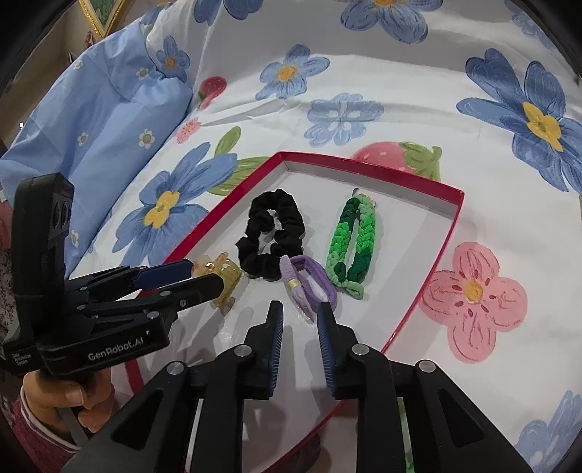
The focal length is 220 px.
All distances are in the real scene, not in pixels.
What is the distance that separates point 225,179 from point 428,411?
11.98 inches

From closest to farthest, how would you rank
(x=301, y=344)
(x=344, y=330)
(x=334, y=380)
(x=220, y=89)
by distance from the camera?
1. (x=334, y=380)
2. (x=344, y=330)
3. (x=301, y=344)
4. (x=220, y=89)

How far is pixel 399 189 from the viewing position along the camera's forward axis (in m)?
0.170

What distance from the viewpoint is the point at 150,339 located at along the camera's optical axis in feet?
0.295

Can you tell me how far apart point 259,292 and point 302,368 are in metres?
0.072

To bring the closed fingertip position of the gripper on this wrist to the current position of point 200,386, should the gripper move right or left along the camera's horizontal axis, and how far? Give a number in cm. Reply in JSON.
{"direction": "left", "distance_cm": 3.5}

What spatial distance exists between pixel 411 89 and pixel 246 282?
31.9cm

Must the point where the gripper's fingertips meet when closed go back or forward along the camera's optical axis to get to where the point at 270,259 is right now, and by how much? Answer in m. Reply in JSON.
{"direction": "forward", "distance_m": 0.047}

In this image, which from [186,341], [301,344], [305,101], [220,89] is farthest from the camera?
[220,89]

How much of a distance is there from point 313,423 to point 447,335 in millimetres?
96

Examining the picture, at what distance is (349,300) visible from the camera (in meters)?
0.145

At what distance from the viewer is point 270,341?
8.8cm

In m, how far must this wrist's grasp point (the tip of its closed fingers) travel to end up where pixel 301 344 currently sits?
0.029

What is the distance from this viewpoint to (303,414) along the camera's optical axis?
0.109m

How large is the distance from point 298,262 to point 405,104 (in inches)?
9.43

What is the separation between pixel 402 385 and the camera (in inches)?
2.51

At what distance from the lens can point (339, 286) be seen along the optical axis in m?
0.147

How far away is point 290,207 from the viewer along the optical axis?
192 millimetres

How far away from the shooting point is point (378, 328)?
12.7 cm

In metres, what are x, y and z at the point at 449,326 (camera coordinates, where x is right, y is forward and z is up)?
(0.095, 0.109, -0.047)

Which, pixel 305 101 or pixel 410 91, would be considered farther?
pixel 305 101

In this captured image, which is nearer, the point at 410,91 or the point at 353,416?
the point at 353,416

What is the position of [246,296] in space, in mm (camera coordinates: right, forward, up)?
(-41, 180, -39)

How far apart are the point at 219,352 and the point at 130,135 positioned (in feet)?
1.856

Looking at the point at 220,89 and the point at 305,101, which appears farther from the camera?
the point at 220,89

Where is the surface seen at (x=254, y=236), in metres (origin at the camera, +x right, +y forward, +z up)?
(-0.036, 0.191, 0.011)

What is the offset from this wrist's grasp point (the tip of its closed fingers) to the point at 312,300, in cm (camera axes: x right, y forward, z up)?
(1.0, 1.3, 0.4)
